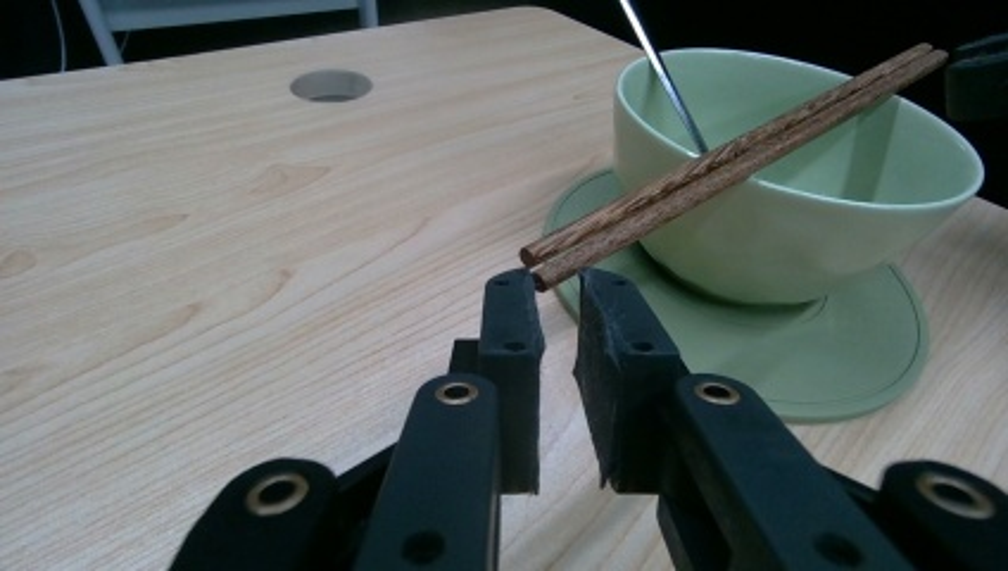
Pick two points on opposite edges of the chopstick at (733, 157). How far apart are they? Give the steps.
Actual size ≈ 1.1 cm
Opposite edges: (726, 144), (744, 177)
Size in pixels = sqrt((744 - 726)^2 + (177 - 144)^2) = 38 px
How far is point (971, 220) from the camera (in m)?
0.276
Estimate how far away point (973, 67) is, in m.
0.210
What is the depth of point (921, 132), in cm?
19.3
